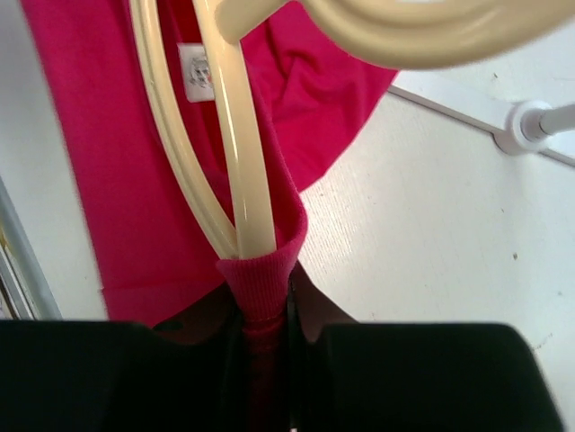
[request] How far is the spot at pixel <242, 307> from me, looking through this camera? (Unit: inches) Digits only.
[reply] 3.5
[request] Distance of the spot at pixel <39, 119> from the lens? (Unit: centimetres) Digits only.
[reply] 34.4
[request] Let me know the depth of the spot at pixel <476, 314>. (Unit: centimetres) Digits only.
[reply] 40.0
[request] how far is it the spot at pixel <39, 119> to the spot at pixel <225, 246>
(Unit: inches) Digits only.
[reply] 14.0
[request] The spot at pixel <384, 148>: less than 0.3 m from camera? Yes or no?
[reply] No
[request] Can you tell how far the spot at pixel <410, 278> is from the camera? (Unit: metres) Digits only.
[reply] 0.391
